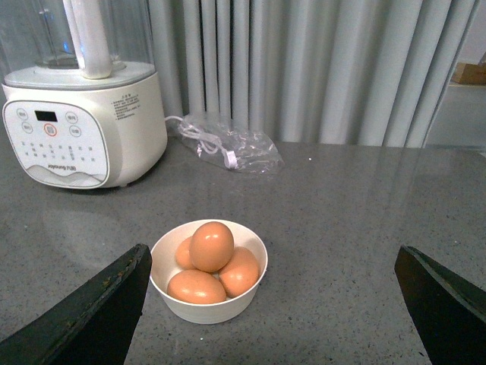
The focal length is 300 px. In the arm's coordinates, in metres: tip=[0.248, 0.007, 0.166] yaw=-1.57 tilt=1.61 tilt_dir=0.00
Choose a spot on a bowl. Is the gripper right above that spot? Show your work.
Bowl: at (206, 312)
Where the gripper would land: below the image
Offset right in the image ≈ -0.044 m
Offset up in the image ≈ 0.107 m
Image right, in the arm's axes = (cos(yaw), sin(yaw)) = (cos(-1.57), sin(-1.57)) = (0.001, -1.000)
Image up, in the arm's axes = (-sin(yaw), cos(yaw)) = (1.000, 0.001)
Move = offset right × image right + offset up × image up = -0.044 × (0.001, -1.000) + 0.107 × (1.000, 0.001) = (0.107, 0.044) m
New position = tip + move = (0.248, 0.007) + (0.107, 0.044) = (0.355, 0.051) m
Distance to move = √(0.107² + 0.044²) = 0.116 m
Lined up (within 0.02 m)? 0.116 ≥ 0.02, so no
